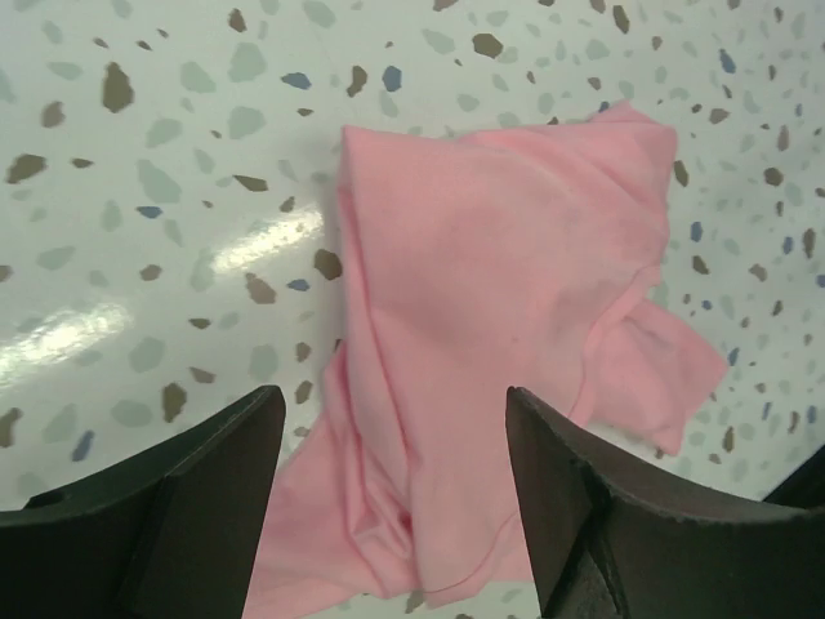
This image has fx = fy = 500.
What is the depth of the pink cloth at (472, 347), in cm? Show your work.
Physical size: about 25.2 cm
Edges: (455, 141), (492, 578)
Size in pixels = sqrt((492 - 455)^2 + (578 - 141)^2) = 439 px
Distance from the camera = focal length * physical size / size in pixels = 500 * 25.2 / 439 = 28.7 cm
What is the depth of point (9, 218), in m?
0.24
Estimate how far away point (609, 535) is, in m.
0.07
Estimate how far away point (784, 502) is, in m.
0.41
